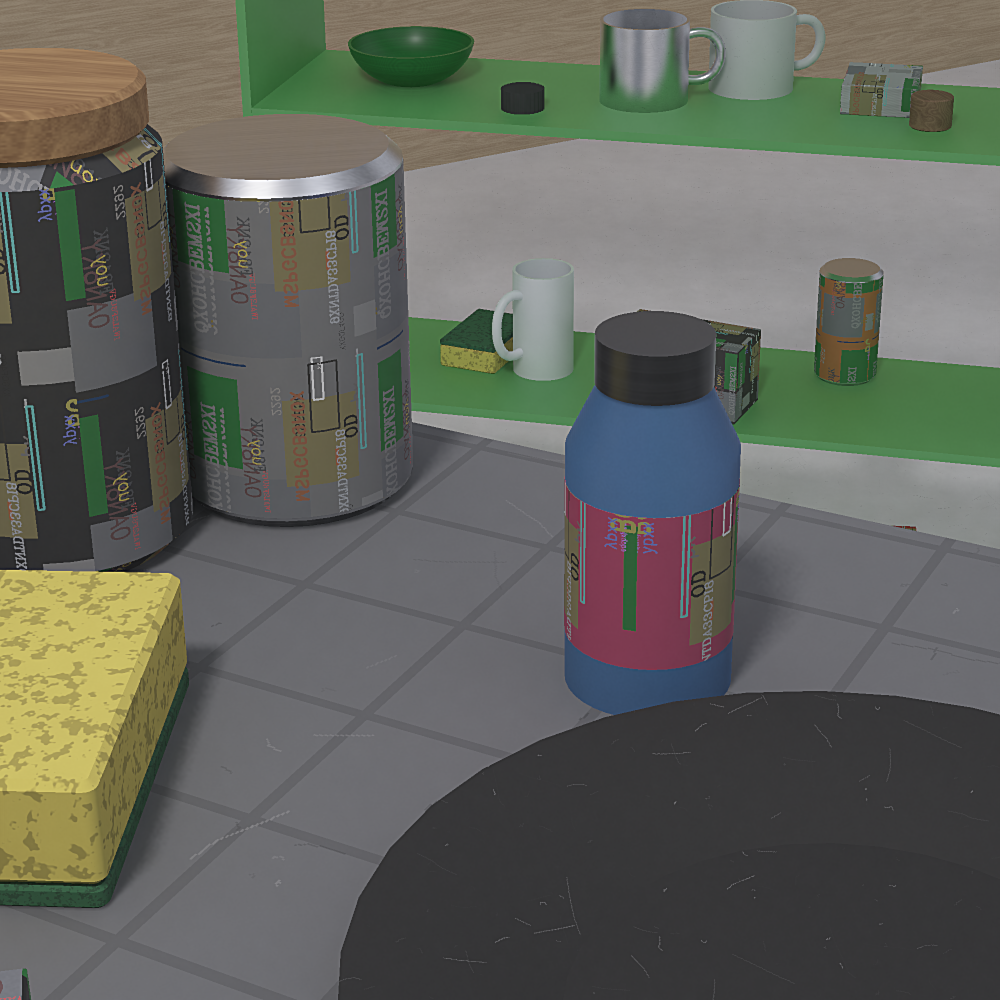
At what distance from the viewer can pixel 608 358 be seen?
0.522 metres

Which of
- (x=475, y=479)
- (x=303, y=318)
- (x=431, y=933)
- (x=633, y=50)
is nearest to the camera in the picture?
(x=431, y=933)

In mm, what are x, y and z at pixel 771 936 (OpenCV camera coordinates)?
(59, 95, 466)

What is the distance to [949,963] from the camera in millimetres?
457

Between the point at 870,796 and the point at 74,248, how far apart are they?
0.254 meters

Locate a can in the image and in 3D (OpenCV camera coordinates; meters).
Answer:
(291, 316), at (-0.060, -0.053, 0.618)

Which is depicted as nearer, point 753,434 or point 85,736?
point 85,736

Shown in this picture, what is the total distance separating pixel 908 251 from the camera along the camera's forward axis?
3541mm

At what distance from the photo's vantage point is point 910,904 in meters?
0.476

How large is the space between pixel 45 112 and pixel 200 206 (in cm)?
6.2

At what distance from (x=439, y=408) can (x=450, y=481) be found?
1.552 metres

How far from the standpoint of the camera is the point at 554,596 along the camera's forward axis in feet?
2.007

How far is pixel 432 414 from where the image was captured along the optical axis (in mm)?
2973

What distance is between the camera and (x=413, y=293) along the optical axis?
3393mm

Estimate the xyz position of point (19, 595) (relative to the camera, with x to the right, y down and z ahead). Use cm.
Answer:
(-12.3, 2.4, 54.5)

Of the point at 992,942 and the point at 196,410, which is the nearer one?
the point at 992,942

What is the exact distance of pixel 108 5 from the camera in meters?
3.542

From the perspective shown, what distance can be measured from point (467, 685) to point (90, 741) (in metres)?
0.120
